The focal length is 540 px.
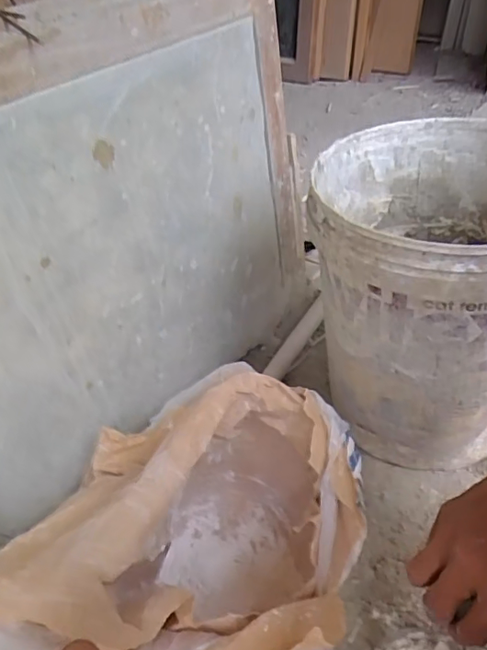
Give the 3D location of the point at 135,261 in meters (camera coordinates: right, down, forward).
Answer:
(-0.127, -0.075, 0.658)

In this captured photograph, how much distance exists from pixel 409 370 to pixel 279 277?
39.5 cm

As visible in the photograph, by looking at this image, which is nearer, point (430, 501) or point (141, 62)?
point (141, 62)

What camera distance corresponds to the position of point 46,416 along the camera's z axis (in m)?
0.627

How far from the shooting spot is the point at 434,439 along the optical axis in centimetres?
66.0

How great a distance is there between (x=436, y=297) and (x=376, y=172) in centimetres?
29.2

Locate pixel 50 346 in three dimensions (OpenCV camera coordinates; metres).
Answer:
(-0.210, 0.024, 0.605)

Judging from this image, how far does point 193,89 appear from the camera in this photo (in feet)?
2.109

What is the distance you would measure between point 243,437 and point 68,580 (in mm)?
269

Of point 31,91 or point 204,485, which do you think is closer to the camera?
point 31,91

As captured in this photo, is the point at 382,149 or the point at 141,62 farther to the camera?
the point at 382,149

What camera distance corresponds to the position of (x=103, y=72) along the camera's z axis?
1.823 ft

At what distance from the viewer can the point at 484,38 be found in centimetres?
214.3

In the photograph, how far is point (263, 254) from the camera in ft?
2.887

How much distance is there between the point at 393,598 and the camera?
58.9 centimetres

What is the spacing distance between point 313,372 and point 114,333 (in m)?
0.339

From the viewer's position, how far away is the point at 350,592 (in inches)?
23.84

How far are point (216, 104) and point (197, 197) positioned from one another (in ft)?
0.371

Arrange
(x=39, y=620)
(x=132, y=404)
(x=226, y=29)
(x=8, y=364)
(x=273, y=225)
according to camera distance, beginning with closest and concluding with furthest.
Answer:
(x=39, y=620), (x=8, y=364), (x=226, y=29), (x=132, y=404), (x=273, y=225)

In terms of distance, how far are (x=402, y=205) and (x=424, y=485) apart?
39.7cm

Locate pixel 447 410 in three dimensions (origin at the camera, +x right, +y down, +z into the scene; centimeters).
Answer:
(24.5, 10.2, 61.9)

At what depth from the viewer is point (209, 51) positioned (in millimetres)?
640

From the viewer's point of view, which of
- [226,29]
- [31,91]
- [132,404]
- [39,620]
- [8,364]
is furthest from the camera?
[132,404]
